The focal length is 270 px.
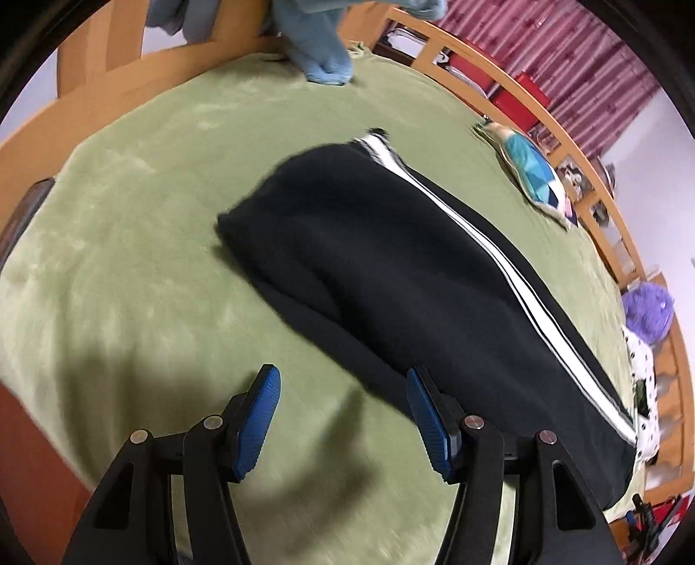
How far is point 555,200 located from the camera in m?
0.507

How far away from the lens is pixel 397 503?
12.7cm

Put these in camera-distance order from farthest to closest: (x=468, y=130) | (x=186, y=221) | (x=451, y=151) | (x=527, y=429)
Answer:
(x=468, y=130)
(x=451, y=151)
(x=527, y=429)
(x=186, y=221)

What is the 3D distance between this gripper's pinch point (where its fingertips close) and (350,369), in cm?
2.3

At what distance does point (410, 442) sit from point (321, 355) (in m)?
0.079

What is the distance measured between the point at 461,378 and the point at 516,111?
90.99 inches

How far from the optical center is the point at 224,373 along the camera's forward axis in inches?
4.80

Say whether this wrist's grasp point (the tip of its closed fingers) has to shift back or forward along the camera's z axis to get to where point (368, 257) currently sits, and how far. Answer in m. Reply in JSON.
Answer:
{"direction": "forward", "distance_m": 0.032}

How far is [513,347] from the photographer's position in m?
0.212

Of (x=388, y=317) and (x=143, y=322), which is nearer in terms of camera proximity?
(x=143, y=322)

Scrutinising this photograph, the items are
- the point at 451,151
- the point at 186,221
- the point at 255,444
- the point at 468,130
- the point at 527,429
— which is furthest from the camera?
the point at 468,130

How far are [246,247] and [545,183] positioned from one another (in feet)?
2.347

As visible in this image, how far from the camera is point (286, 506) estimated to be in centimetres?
10.5

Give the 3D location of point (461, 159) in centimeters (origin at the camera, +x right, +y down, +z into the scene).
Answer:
(22.5, -27.1, 41.9)

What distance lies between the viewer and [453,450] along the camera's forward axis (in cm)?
6.6

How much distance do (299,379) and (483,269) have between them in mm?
177

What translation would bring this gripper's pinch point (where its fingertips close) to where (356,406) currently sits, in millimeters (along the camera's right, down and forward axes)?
(8, 24, 15)

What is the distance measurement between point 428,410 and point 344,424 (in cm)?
6.7

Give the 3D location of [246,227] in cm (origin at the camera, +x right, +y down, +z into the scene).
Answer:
(-5.6, -4.3, 14.3)

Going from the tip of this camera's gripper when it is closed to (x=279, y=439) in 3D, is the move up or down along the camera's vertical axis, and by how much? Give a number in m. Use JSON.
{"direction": "down", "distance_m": 0.034}

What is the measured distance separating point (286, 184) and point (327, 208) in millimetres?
30

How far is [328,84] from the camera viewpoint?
0.360 metres

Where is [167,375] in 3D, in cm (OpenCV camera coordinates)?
(-8.6, 3.5, 10.7)

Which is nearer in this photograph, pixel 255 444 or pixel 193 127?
pixel 255 444

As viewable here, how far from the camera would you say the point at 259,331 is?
0.462 feet

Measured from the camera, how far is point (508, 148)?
0.540 metres

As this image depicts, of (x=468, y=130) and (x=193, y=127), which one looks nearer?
(x=193, y=127)
